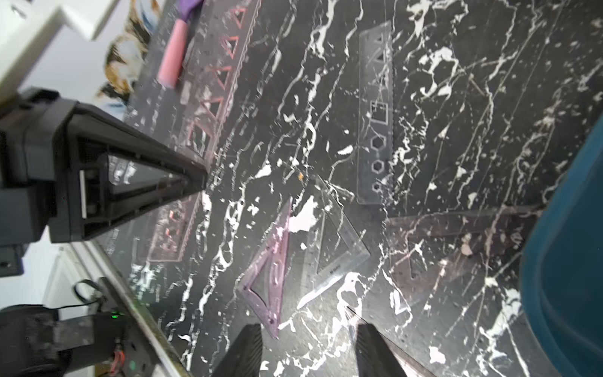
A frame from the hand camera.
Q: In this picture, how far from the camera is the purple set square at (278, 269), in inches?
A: 10.3 inches
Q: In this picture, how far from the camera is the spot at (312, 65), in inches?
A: 11.2 inches
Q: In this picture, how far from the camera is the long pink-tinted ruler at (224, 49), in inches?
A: 14.9 inches
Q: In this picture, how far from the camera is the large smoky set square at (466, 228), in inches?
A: 7.1 inches
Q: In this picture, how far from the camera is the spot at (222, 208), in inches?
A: 12.7 inches
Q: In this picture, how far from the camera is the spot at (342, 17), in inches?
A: 10.7 inches
